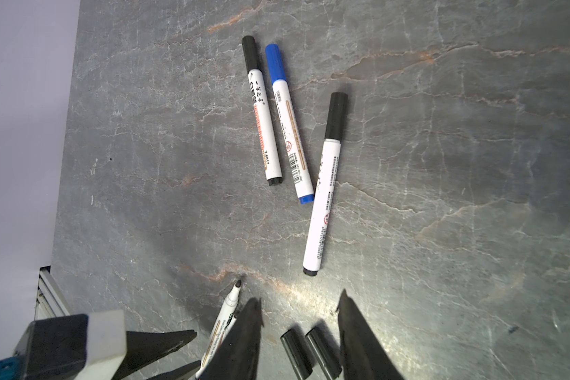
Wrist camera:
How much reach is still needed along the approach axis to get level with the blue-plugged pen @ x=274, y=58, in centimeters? Approx. 17 centimeters.
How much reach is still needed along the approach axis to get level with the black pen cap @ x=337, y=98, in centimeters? Approx. 12 centimeters.
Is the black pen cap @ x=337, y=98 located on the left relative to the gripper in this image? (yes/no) No.
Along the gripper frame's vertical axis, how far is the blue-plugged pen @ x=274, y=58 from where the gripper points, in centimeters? Up: 9 centimeters.
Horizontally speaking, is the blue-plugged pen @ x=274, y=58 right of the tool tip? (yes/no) No.
